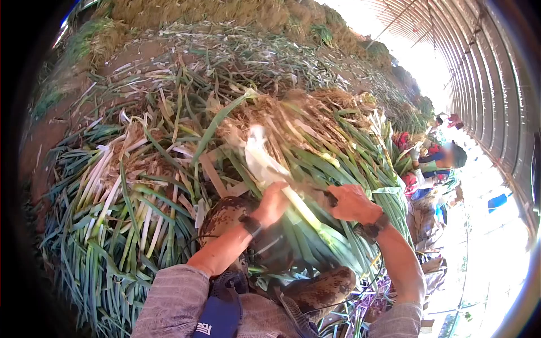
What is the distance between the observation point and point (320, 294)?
449 mm

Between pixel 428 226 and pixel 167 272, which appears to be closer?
pixel 167 272

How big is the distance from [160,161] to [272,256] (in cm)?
66.9

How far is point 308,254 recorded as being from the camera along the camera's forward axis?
1.866 ft

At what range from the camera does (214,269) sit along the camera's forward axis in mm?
330

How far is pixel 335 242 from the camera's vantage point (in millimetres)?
526

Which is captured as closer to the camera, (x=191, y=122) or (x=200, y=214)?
(x=200, y=214)

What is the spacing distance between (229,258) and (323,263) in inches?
14.57

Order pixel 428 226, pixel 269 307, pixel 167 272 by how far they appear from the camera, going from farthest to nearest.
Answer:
pixel 428 226 → pixel 269 307 → pixel 167 272

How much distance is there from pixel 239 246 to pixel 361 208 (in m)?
0.30

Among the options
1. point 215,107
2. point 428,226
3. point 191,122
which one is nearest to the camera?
point 215,107

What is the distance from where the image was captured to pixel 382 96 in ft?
11.20

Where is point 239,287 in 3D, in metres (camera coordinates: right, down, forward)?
(-0.123, 0.329, 0.402)

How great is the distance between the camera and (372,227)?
0.32 m

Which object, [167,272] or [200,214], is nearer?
[167,272]

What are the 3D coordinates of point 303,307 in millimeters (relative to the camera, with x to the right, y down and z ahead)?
(71, 451, 443)

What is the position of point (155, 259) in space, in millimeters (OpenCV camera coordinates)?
(-556, 384, 529)

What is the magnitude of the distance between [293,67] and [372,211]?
1.93m

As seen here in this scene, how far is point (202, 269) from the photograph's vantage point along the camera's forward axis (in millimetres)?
308

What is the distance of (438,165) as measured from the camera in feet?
3.66

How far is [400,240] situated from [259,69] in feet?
5.56

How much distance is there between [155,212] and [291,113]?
30.19 inches

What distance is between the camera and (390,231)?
0.30 m
